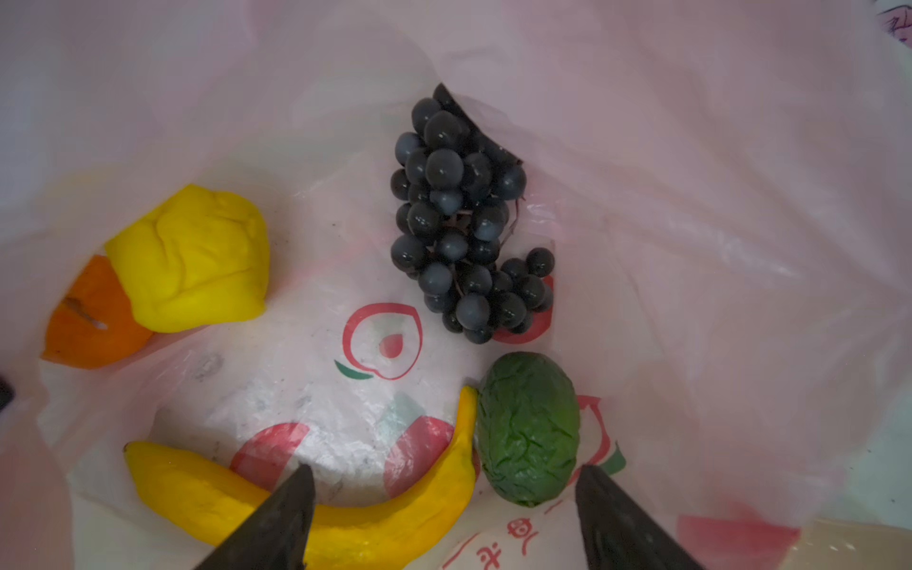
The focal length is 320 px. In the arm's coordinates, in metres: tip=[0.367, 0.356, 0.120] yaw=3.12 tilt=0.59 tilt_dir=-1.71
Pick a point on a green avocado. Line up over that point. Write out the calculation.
Green avocado: pixel (528, 429)
Going straight down, the gripper lands at: (435, 407)
Offset right in the picture ≈ 0.043 m
Offset up in the picture ≈ 0.000 m
Picture right, in the arm's axes = (cos(yaw), sin(yaw)) = (cos(3.12), sin(3.12)) = (-1.000, 0.022)
Picture up, in the arm's axes = (-sin(yaw), cos(yaw)) = (-0.022, -1.000)
Move = offset right × picture right + offset up × picture up = 0.043 × (-1.000, 0.022) + 0.000 × (-0.022, -1.000) = (-0.043, 0.001) m
Target = tip + move = (0.367, 0.356) + (-0.043, 0.001) = (0.324, 0.357) m
Distance to move = √((-0.043)² + 0.001²) = 0.043 m
Lined up before the move (within 0.02 m)? 0.043 ≥ 0.02, so no
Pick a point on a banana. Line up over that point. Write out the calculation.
Banana: pixel (346, 517)
Going straight down, the gripper lands at: (435, 407)
Offset right in the picture ≈ -0.050 m
Offset up in the picture ≈ -0.052 m
Picture right, in the arm's axes = (cos(yaw), sin(yaw)) = (cos(3.12), sin(3.12)) = (-1.000, 0.022)
Picture up, in the arm's axes = (-sin(yaw), cos(yaw)) = (-0.022, -1.000)
Move = offset right × picture right + offset up × picture up = -0.050 × (-1.000, 0.022) + (-0.052) × (-0.022, -1.000) = (0.051, 0.051) m
Target = tip + move = (0.367, 0.356) + (0.051, 0.051) = (0.418, 0.407) m
Distance to move = √(0.051² + 0.051²) = 0.072 m
Lined up before the move (within 0.02 m)? 0.072 ≥ 0.02, so no
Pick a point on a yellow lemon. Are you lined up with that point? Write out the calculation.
Yellow lemon: pixel (197, 256)
Going straight down, the gripper lands at: (435, 407)
Offset right in the picture ≈ -0.111 m
Offset up in the picture ≈ 0.073 m
Picture right, in the arm's axes = (cos(yaw), sin(yaw)) = (cos(3.12), sin(3.12)) = (-1.000, 0.022)
Picture up, in the arm's axes = (-sin(yaw), cos(yaw)) = (-0.022, -1.000)
Move = offset right × picture right + offset up × picture up = -0.111 × (-1.000, 0.022) + 0.073 × (-0.022, -1.000) = (0.109, -0.075) m
Target = tip + move = (0.367, 0.356) + (0.109, -0.075) = (0.476, 0.281) m
Distance to move = √(0.109² + (-0.075)²) = 0.132 m
Lined up (within 0.02 m)? 0.132 ≥ 0.02, so no
